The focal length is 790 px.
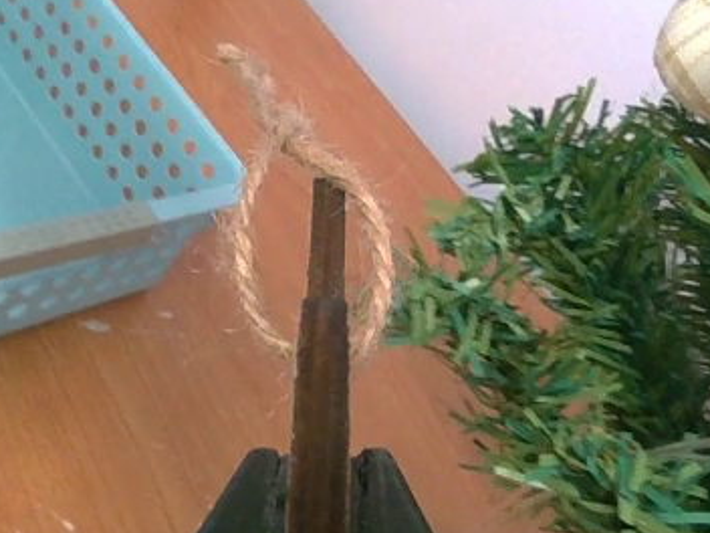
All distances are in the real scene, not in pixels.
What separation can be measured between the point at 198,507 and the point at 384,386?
5.70 inches

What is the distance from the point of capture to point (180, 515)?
0.317m

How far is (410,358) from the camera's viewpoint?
472 mm

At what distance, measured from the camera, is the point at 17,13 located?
40.8 centimetres

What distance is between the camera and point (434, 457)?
1.398 ft

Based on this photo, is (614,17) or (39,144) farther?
(614,17)

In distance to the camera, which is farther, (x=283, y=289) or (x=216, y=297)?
(x=283, y=289)

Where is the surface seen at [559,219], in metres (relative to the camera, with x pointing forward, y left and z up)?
(0.217, -0.055, 0.013)

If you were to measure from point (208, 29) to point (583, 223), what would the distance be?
45.8cm

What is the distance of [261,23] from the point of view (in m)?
0.662

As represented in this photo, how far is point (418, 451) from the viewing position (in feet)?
1.386

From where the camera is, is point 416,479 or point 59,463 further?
point 416,479

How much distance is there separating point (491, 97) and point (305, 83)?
159mm

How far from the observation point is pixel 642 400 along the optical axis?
228 millimetres

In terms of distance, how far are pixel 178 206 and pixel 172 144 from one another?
6.9cm

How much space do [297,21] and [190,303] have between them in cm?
39.5

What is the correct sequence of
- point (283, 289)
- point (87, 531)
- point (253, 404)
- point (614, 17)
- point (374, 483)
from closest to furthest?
1. point (374, 483)
2. point (87, 531)
3. point (253, 404)
4. point (283, 289)
5. point (614, 17)

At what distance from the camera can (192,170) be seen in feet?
1.188

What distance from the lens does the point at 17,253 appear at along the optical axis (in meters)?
0.247

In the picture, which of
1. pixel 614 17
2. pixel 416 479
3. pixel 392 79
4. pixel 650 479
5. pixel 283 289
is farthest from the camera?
pixel 392 79

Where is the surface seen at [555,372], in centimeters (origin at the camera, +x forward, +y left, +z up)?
(19.6, -4.8, -2.5)

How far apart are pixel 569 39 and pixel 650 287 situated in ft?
1.447

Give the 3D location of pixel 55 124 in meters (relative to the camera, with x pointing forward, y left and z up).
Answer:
(0.408, 0.160, 0.076)
